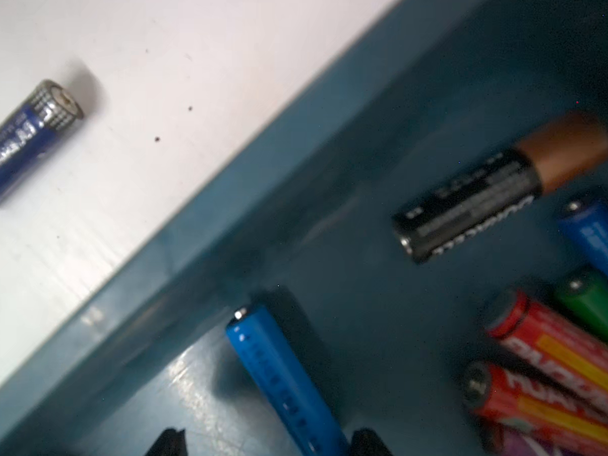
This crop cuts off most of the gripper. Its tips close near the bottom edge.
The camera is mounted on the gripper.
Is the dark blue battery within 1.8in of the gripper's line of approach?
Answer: no
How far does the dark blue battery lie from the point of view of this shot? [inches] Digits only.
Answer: 4
